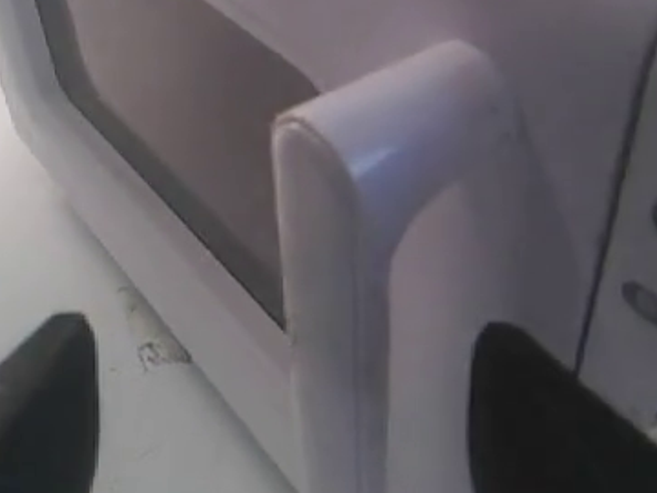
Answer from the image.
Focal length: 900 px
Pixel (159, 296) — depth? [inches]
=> 14.3 inches.
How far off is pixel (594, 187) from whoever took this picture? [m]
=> 0.123 metres.
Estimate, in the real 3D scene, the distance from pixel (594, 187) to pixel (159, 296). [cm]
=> 26.2 centimetres.
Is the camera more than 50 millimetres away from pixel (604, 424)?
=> Yes.
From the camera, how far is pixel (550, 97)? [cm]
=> 12.2 centimetres.
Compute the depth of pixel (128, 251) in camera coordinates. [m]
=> 0.374 metres.
